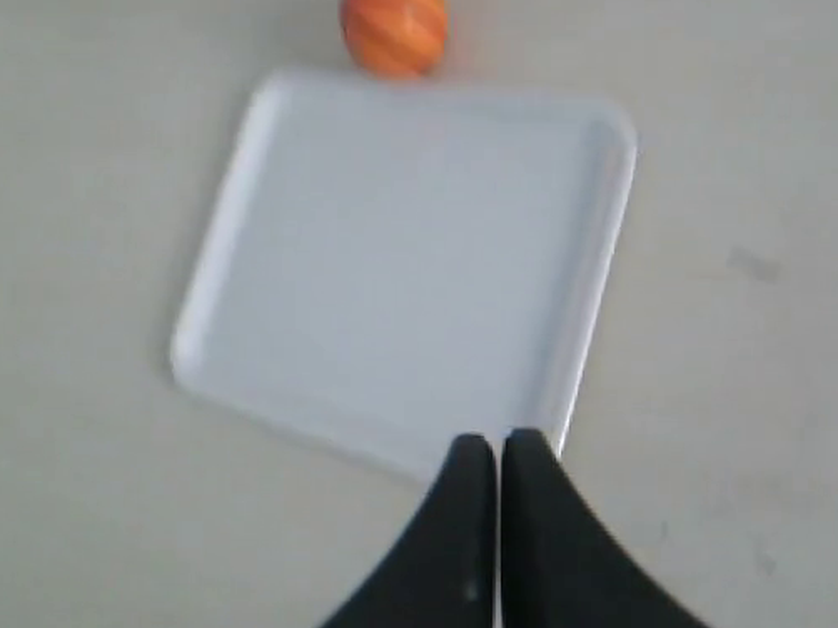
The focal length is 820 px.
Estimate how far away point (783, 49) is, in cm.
40.4
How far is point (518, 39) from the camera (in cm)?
47.3
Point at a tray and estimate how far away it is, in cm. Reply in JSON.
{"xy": [399, 283], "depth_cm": 46.2}
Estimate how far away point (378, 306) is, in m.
0.464
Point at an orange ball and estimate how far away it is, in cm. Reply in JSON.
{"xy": [394, 22], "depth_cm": 45.1}
